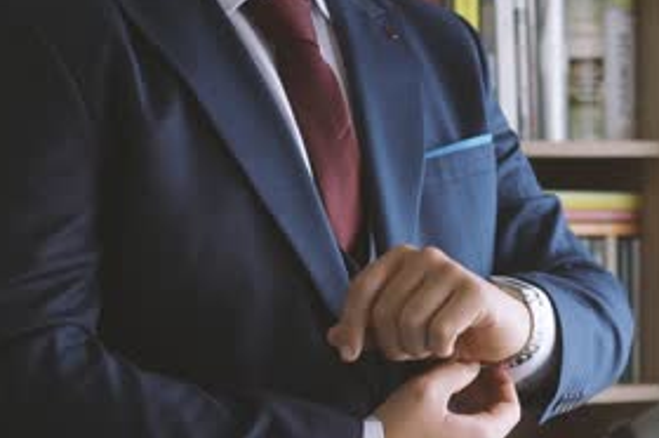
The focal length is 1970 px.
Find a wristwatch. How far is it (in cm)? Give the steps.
Position in the image: (533, 312)
Edges: (518, 281), (528, 359)
Apparent size = √((528 − 518)² + (359 − 281)²) = 79 px
Actual size ≈ 6.5 cm
Depth = focal length × actual size ÷ apparent size = 1970 × 6.5 ÷ 79 = 162.1 cm
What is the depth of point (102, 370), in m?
1.488
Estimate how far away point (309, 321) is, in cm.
161.9
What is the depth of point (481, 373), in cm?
162.3
